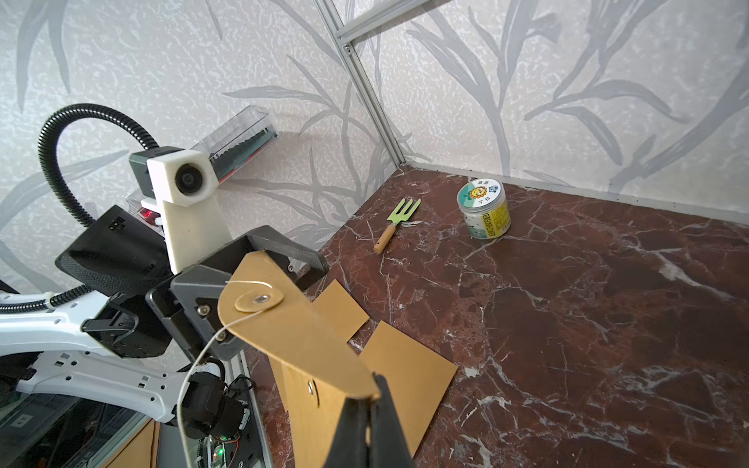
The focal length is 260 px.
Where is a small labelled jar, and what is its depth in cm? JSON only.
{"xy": [482, 200], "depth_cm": 48.7}
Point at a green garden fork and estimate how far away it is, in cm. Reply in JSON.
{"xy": [396, 217], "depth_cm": 71.4}
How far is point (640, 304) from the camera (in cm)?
35.0
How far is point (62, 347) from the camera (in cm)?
28.1
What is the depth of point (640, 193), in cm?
45.3
